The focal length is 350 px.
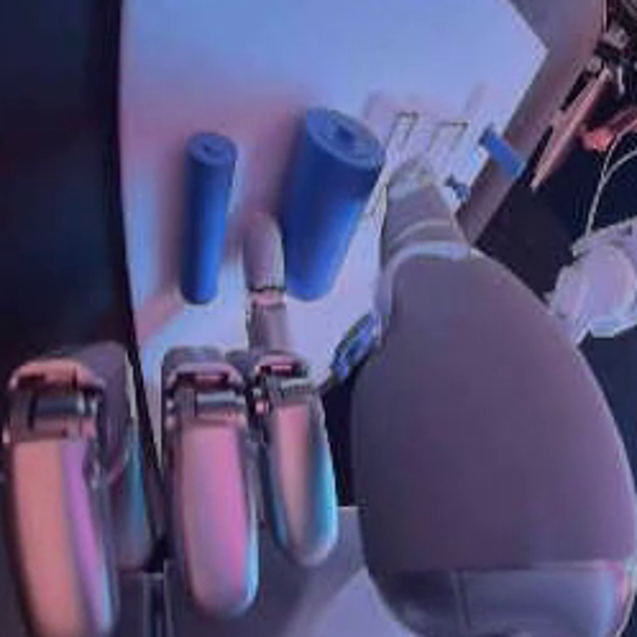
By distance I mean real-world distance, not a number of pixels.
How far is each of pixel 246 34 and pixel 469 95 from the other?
0.594 feet

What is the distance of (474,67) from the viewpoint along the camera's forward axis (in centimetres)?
18.2

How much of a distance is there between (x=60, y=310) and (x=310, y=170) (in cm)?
9.3

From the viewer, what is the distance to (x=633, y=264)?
0.33 m

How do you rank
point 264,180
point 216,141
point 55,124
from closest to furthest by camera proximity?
point 55,124, point 216,141, point 264,180

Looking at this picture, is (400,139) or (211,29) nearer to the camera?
(211,29)

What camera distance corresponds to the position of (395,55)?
13.0cm

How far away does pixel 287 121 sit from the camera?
0.12 meters

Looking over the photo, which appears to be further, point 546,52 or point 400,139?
point 546,52

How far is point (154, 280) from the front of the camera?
4.60 inches

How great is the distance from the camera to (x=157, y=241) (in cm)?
10.7

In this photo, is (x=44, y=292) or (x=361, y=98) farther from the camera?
(x=361, y=98)

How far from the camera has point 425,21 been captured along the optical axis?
127 mm

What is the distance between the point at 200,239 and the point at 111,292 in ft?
0.13

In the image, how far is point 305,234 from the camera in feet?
0.43

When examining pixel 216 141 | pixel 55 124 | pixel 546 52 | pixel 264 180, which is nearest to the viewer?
pixel 55 124

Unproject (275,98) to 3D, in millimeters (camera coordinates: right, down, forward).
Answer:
(-15, -59, 106)

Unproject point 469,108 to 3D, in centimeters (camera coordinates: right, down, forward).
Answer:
(10.8, -12.2, 21.6)

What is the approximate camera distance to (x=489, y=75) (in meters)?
0.20

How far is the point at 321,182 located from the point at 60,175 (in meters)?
0.08

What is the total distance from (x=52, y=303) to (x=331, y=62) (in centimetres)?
11.5

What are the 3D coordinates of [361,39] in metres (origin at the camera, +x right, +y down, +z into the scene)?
(0.015, -0.084, 0.113)

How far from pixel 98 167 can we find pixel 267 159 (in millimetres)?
60
